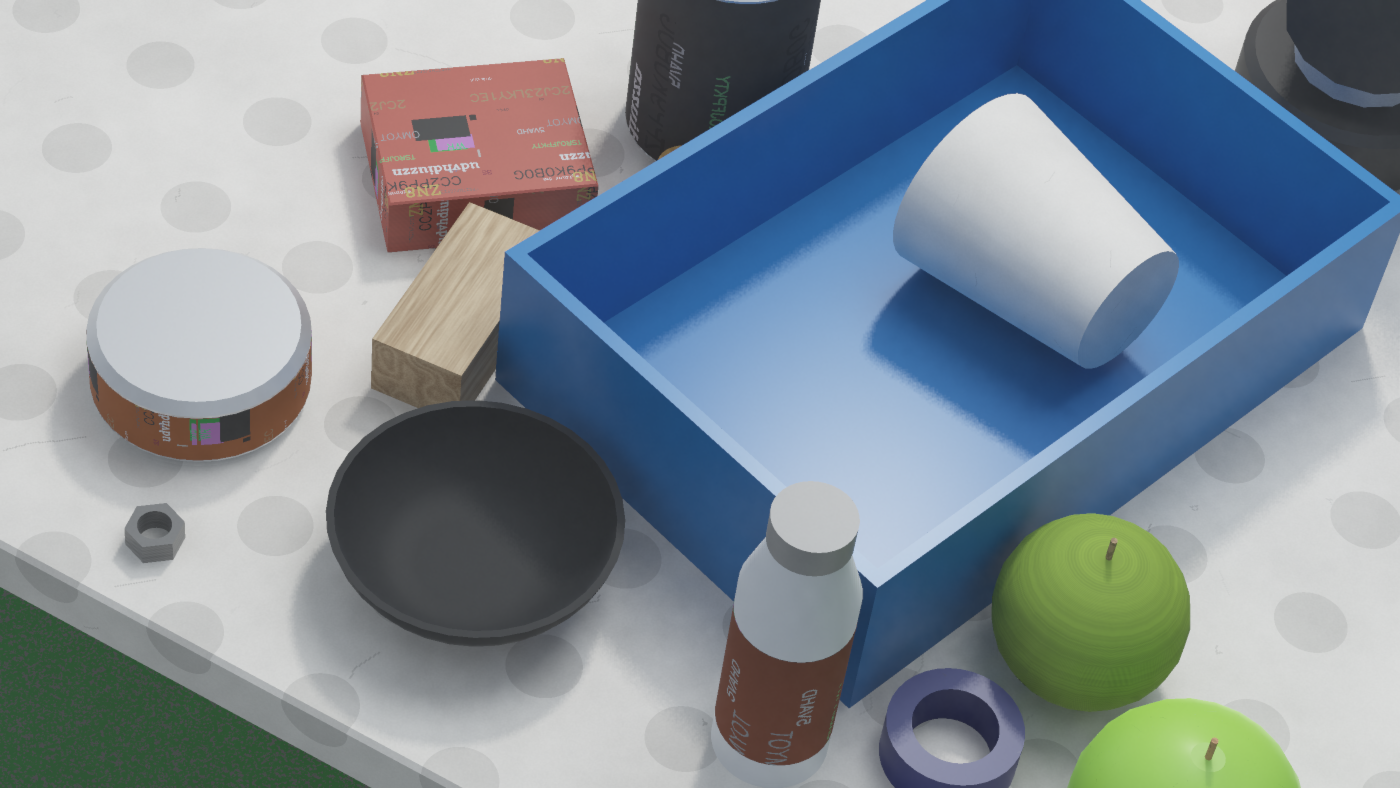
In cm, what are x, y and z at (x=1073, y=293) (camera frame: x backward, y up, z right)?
(-123.1, 3.9, 14.4)

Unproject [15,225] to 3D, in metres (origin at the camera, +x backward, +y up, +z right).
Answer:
(-1.282, 0.068, -0.275)

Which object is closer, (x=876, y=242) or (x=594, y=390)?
(x=594, y=390)

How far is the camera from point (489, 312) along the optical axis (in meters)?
1.238

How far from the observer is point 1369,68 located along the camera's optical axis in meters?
1.320

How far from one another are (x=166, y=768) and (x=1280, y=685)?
1.008 m

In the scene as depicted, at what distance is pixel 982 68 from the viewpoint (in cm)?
137.3

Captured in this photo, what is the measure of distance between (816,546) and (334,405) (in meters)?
0.265

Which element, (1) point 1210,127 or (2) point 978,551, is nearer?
(2) point 978,551

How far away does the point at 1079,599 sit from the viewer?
1.135 metres

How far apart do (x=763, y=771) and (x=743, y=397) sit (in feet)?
0.588

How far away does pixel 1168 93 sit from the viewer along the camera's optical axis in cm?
132.8

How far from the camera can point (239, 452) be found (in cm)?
121.2

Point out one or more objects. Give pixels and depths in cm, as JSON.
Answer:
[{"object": "bottle", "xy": [789, 639], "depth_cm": 107.6}, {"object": "nut", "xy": [154, 520], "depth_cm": 118.9}]

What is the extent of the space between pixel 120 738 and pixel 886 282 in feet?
2.950

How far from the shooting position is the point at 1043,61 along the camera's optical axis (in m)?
1.380

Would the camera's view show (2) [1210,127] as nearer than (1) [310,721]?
No

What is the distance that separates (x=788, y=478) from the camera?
4.048 ft
